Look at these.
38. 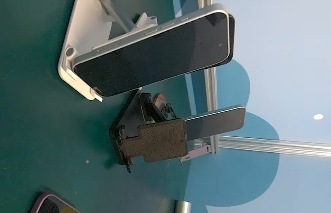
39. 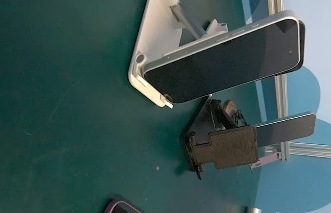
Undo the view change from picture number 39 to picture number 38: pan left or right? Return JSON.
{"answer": "left"}
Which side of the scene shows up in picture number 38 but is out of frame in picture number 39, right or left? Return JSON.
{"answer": "right"}
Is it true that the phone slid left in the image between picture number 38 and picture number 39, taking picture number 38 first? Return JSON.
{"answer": "no"}
